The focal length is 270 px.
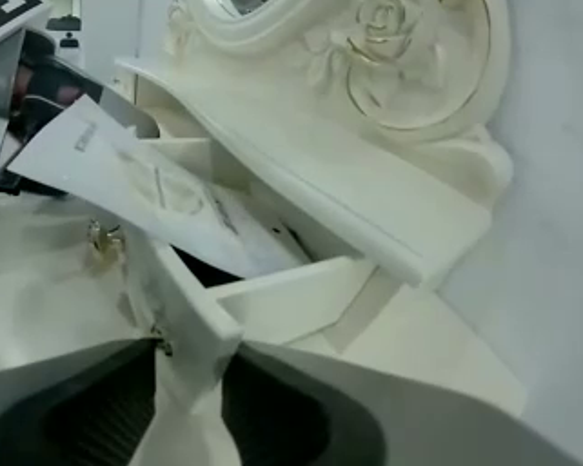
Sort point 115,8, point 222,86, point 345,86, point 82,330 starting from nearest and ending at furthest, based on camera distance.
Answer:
point 82,330
point 345,86
point 222,86
point 115,8

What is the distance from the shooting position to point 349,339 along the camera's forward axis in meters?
0.160

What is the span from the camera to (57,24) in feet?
3.988

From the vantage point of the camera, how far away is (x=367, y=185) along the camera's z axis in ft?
0.486

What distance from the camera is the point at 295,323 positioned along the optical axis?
0.143 m

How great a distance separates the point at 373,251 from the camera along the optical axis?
0.362ft

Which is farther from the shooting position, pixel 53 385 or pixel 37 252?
pixel 37 252

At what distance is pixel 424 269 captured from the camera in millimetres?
105

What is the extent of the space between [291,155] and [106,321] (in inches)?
5.59

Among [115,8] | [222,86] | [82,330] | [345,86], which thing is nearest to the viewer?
[82,330]

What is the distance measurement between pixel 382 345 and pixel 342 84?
213 millimetres

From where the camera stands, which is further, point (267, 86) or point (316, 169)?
point (267, 86)

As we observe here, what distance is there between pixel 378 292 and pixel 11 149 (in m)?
0.226

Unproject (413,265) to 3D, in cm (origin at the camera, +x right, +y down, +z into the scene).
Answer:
(4.5, 1.2, 10.5)

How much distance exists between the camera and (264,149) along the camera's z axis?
147 millimetres

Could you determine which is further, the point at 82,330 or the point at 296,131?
the point at 296,131

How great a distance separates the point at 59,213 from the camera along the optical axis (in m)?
0.169

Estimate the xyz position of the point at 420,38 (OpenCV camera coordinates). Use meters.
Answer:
(0.101, -0.129, 0.172)

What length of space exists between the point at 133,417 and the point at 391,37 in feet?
0.872

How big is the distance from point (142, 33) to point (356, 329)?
4.206ft

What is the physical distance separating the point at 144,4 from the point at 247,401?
51.70 inches

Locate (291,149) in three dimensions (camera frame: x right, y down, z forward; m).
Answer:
(0.001, -0.049, 0.160)

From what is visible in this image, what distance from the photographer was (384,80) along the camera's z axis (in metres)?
0.211
